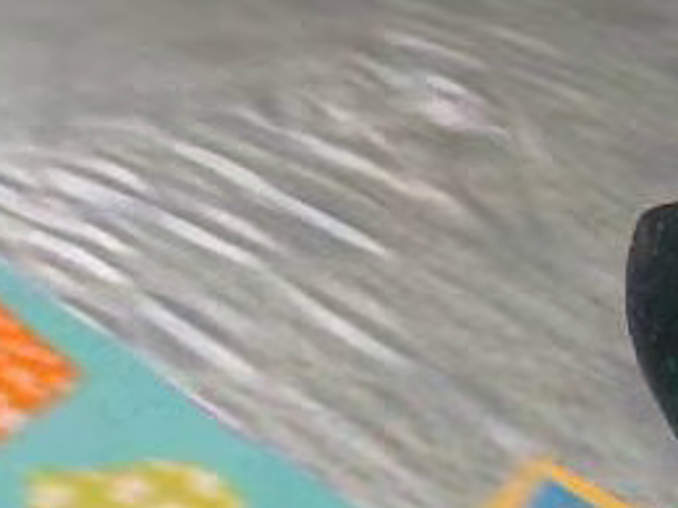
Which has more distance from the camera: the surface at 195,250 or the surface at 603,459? the surface at 195,250
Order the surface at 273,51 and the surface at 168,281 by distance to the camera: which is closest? the surface at 168,281
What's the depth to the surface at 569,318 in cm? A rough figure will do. around 67 centimetres
